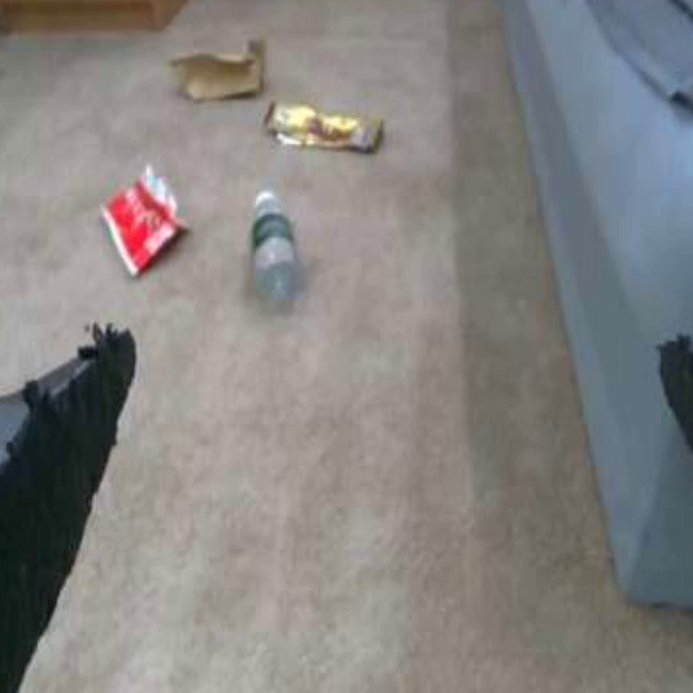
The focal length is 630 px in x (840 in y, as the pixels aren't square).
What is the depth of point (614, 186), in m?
0.460
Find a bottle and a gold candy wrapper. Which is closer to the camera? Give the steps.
Bottle: at (273, 243), depth ≈ 76.4 cm
Gold candy wrapper: at (299, 126), depth ≈ 108.9 cm
Comparison: 76.4 < 108.9
Closer to the camera: bottle
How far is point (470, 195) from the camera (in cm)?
95.8
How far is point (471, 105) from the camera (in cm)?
116.7
